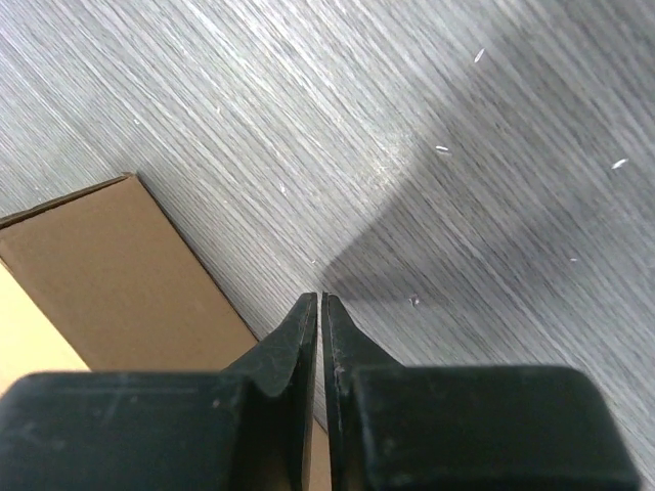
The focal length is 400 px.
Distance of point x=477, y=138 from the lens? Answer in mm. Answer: About 108 mm from the camera.
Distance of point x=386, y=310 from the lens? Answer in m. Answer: Close to 0.149 m.
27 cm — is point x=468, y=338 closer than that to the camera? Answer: Yes
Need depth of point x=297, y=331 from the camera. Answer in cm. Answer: Somewhere near 10.2 cm.
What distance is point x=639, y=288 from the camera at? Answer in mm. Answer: Maybe 107 mm.
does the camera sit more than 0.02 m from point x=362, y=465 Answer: Yes
